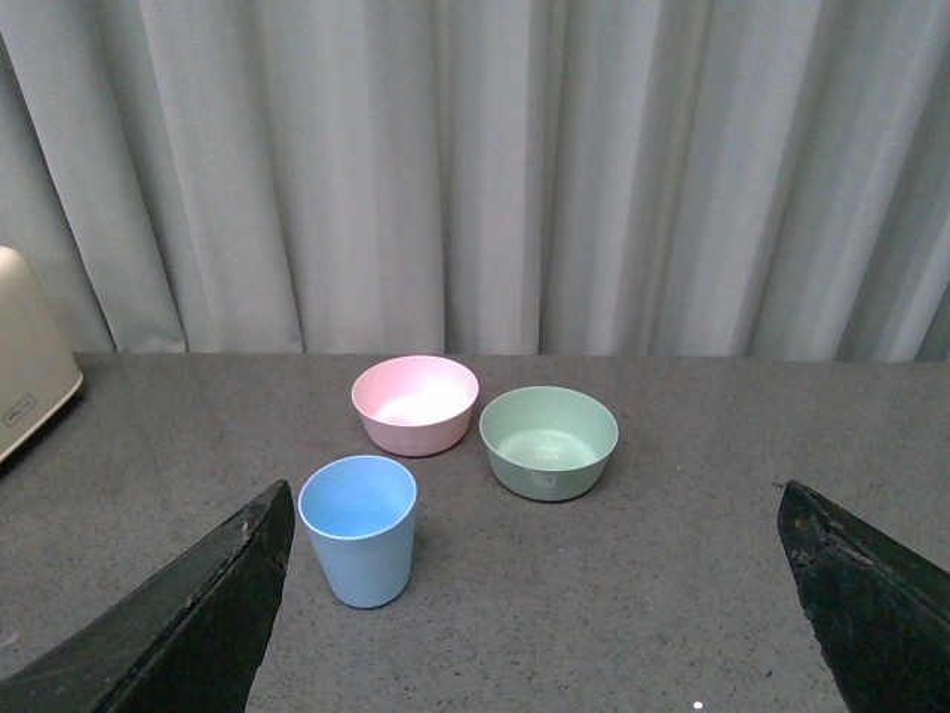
Q: Planning a pinch grasp: is the pink bowl narrower than the 0.2 meters finger gap?
A: yes
Q: distance from camera to the pink bowl? Tell me briefly.
A: Depth: 0.616 meters.
